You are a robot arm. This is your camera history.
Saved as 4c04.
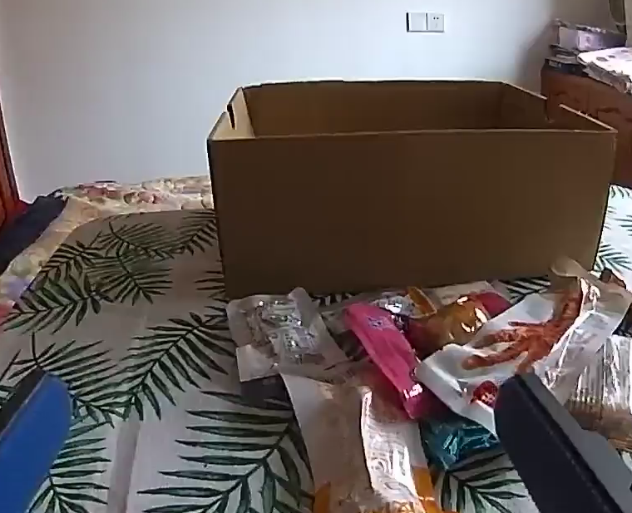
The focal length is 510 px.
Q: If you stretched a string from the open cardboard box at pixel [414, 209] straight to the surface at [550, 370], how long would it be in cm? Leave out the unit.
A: 14.8
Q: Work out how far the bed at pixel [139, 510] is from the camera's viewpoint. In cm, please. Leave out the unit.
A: 20.9
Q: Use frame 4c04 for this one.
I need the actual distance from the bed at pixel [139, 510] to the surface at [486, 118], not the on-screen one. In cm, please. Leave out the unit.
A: 51.9
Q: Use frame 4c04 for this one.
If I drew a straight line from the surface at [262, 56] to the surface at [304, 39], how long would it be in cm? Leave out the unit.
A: 19.2
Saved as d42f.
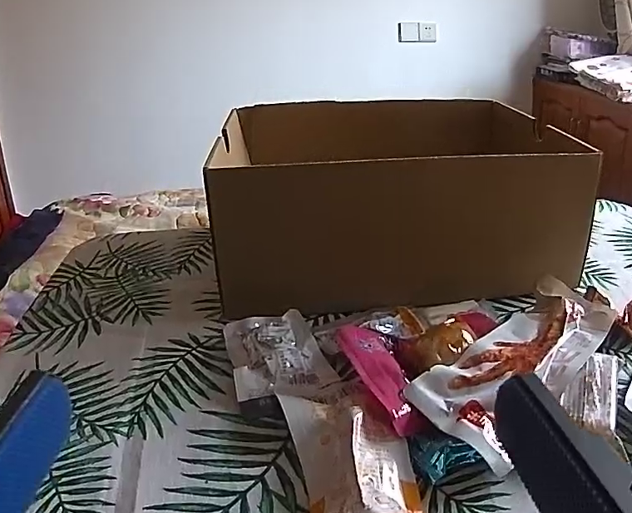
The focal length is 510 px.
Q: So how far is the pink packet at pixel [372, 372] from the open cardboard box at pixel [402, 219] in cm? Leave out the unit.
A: 12.5
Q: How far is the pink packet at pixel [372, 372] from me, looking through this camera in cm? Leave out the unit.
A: 28.1
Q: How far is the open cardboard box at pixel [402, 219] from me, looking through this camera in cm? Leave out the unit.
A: 36.0
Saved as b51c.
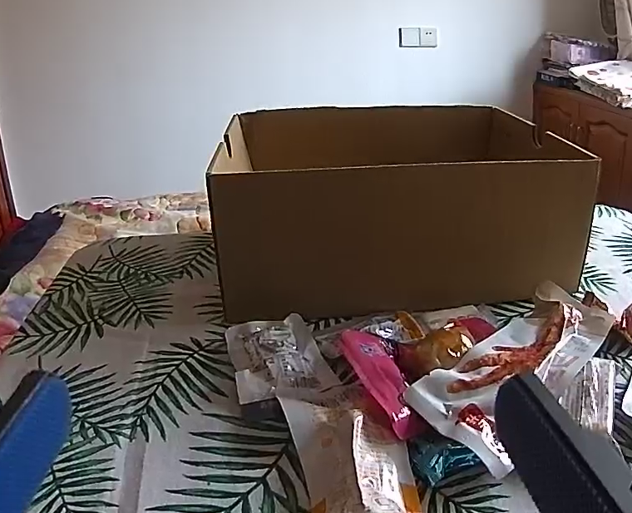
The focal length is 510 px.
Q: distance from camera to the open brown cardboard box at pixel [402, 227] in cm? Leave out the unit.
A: 36.6
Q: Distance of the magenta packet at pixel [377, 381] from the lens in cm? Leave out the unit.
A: 28.2
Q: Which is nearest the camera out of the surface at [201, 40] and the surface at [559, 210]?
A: surface at [559, 210]
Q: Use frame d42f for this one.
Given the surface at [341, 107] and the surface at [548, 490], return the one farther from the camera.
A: surface at [341, 107]
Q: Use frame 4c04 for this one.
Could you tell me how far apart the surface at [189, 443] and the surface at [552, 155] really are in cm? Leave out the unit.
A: 30.5
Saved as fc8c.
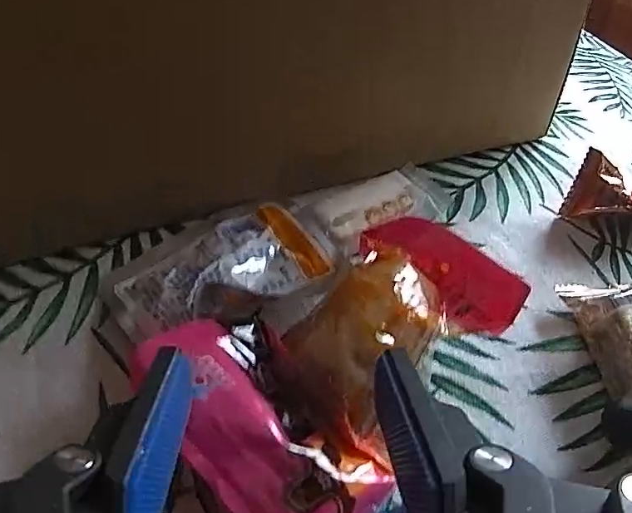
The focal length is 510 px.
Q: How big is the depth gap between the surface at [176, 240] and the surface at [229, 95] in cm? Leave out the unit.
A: 2.7
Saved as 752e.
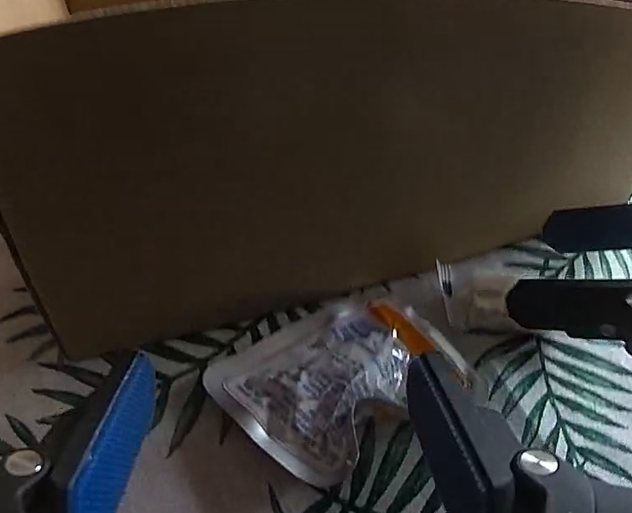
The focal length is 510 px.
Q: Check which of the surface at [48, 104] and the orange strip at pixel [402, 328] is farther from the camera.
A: orange strip at pixel [402, 328]
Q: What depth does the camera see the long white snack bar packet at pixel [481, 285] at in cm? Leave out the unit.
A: 19.6
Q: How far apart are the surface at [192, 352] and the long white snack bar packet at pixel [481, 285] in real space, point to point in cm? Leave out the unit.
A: 11.4
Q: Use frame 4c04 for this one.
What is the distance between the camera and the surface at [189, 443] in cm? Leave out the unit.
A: 25.1
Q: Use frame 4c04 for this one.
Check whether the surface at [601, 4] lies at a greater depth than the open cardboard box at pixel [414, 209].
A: yes
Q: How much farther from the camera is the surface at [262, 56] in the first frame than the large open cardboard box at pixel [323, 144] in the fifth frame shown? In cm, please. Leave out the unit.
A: 186.5
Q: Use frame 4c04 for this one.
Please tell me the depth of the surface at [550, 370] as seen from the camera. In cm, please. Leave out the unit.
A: 25.7
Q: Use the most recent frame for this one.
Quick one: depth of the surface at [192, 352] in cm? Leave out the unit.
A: 18.0
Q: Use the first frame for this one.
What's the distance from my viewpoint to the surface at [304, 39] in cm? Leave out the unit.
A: 199.4
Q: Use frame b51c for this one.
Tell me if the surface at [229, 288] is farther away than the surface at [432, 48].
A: no
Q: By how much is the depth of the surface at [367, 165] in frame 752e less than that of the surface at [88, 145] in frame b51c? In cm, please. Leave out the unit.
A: 191.1
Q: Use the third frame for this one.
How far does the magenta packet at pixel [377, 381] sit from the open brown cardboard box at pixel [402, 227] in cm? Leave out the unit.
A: 12.7
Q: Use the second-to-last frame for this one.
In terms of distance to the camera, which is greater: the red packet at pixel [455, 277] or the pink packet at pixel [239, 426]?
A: red packet
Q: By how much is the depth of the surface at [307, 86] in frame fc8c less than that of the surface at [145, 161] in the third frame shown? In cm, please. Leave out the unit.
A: 195.8
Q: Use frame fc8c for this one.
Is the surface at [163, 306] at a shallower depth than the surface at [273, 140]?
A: yes
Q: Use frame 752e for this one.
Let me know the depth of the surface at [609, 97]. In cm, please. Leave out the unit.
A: 18.2
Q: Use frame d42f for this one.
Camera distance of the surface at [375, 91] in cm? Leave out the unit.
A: 213.4
